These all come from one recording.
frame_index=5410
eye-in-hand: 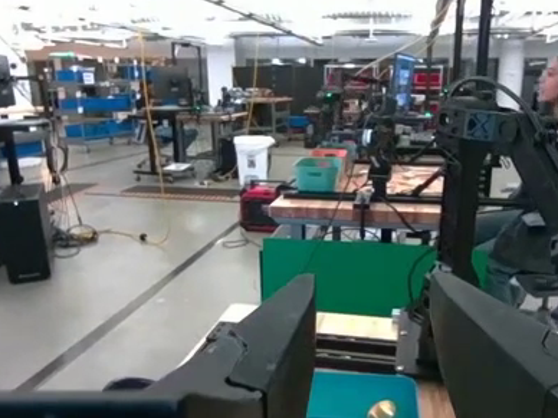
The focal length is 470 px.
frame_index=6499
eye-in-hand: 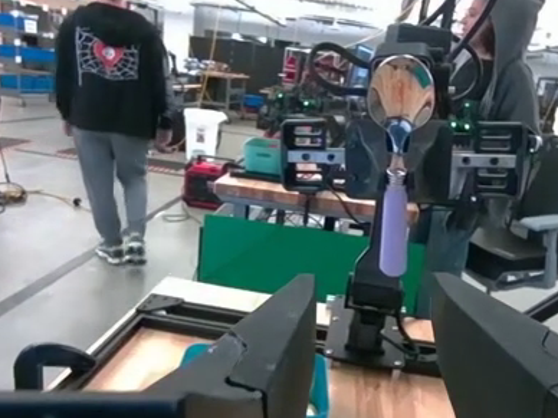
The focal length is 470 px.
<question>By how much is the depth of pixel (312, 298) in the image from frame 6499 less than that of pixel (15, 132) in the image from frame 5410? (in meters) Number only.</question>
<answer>3.93</answer>
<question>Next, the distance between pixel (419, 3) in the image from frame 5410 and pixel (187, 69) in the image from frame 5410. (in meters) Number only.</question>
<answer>2.74</answer>
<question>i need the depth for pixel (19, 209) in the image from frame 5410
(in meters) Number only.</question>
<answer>3.34</answer>
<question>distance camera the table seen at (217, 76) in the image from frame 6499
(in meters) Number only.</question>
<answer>5.52</answer>
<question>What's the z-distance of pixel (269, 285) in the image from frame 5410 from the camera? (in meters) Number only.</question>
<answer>1.90</answer>
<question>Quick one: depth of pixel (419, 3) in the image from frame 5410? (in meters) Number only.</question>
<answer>4.87</answer>
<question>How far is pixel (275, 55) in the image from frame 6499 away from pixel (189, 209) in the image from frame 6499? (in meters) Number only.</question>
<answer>2.18</answer>
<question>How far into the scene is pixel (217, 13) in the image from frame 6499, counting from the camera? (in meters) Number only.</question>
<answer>5.32</answer>
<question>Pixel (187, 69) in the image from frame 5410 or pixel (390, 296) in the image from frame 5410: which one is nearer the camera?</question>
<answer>pixel (390, 296) in the image from frame 5410</answer>
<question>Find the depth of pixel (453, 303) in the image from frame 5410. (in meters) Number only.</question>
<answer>0.09</answer>
